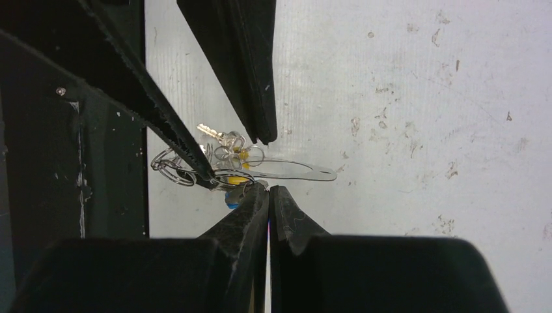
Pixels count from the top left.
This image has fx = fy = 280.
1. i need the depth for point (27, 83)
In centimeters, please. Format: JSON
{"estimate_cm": 27.7}
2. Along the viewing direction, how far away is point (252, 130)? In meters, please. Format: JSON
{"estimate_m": 0.117}
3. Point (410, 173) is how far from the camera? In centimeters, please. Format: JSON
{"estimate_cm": 33.1}
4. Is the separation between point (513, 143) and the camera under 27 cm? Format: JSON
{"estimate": false}
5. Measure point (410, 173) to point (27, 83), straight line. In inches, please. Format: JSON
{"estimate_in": 16.5}
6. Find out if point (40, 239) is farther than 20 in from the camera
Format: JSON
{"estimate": false}
